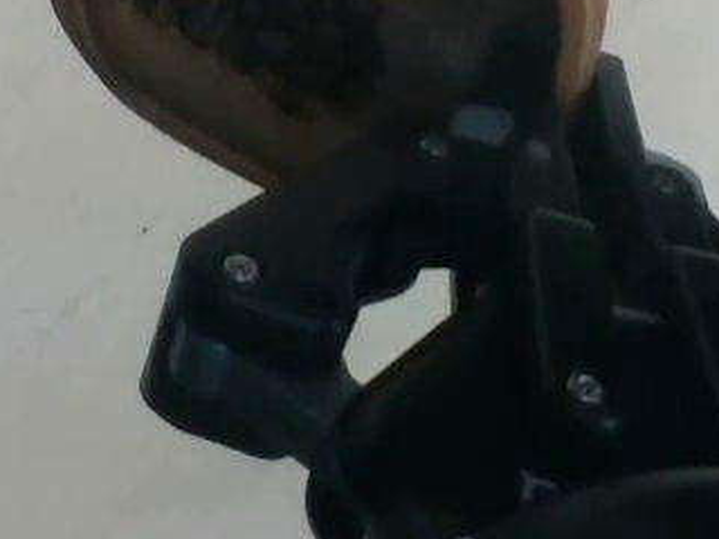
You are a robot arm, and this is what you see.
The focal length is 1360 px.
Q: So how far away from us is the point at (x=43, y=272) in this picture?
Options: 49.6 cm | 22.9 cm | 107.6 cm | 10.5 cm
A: 49.6 cm
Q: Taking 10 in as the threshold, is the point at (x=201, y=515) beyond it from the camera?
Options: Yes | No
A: Yes
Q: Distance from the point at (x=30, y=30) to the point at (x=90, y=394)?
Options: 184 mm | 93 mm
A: 184 mm
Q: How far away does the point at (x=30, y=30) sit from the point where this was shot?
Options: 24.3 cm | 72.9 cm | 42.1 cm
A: 42.1 cm
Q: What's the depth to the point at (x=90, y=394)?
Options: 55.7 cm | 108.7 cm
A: 55.7 cm
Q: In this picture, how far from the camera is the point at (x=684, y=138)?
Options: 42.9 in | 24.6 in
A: 24.6 in
